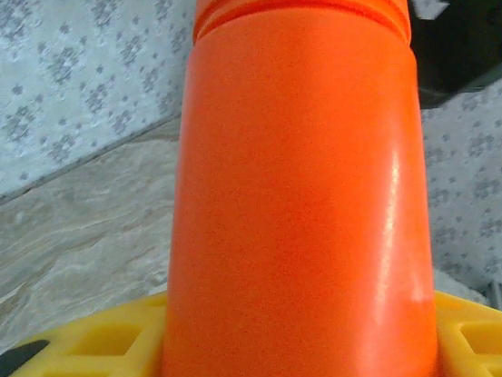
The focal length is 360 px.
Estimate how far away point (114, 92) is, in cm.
54.4
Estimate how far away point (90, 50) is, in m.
0.459
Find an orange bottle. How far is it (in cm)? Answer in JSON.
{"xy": [290, 209], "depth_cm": 5.3}
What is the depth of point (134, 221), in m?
0.498
